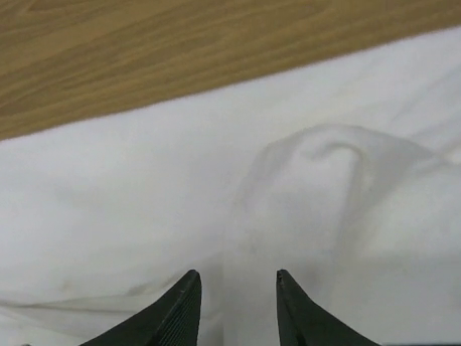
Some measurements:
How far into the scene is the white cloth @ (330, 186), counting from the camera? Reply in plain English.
Roughly 22.8 cm.
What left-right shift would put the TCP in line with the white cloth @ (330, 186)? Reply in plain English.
Best guess: 5.2 cm to the right.
